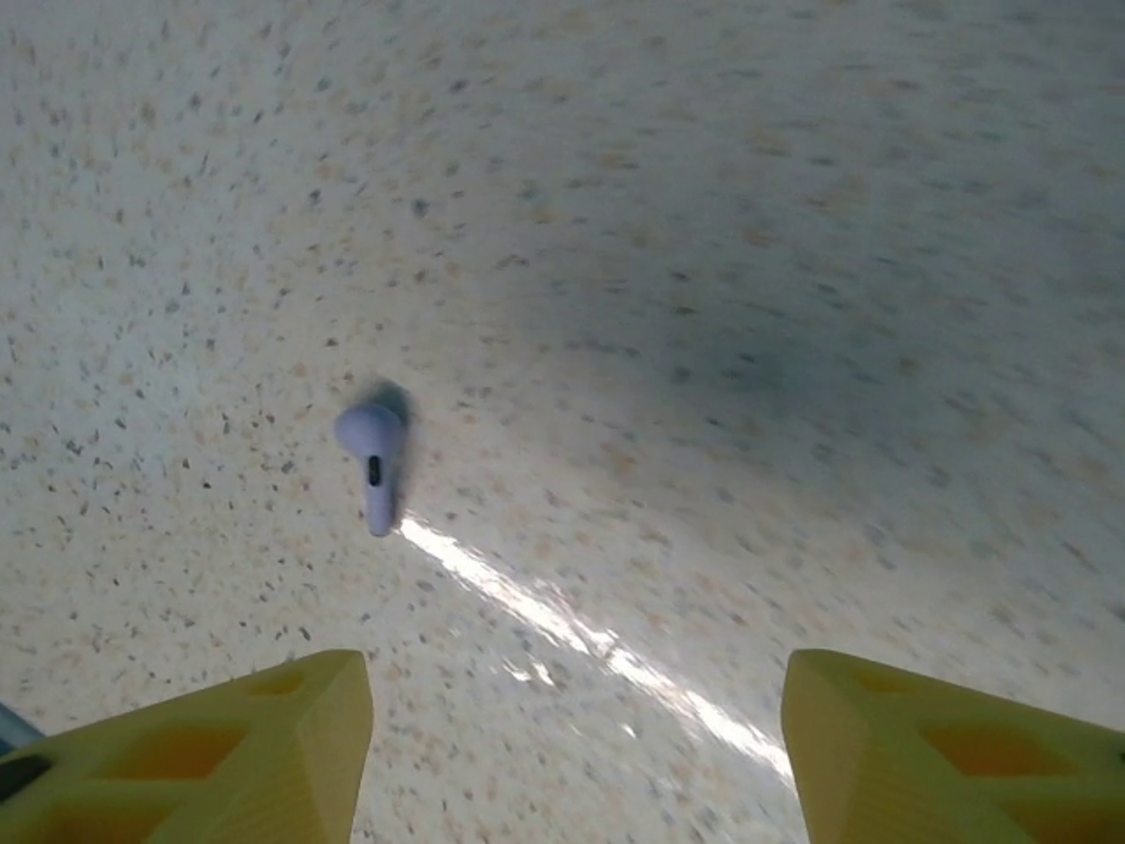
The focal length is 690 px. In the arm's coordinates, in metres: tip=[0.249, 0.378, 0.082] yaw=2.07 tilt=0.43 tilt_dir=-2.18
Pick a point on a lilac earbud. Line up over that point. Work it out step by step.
Lilac earbud: pixel (370, 429)
Where the gripper would land: (633, 554)
Error right in the image ≈ -0.060 m
Error up in the image ≈ 0.029 m
Image right, in the arm's axes = (cos(yaw), sin(yaw)) = (cos(2.07), sin(2.07)) = (-0.479, 0.878)
Image up, in the arm's axes = (-sin(yaw), cos(yaw)) = (-0.878, -0.479)
Move = error right × image right + error up × image up = -0.060 × (-0.479, 0.878) + 0.029 × (-0.878, -0.479) = (0.003, -0.067) m
New position = tip + move = (0.249, 0.378) + (0.003, -0.067) = (0.252, 0.311) m
Distance to move = √(0.003² + (-0.067)²) = 0.067 m
Lined up before moving (within 0.02 m)? 0.067 ≥ 0.02, so no
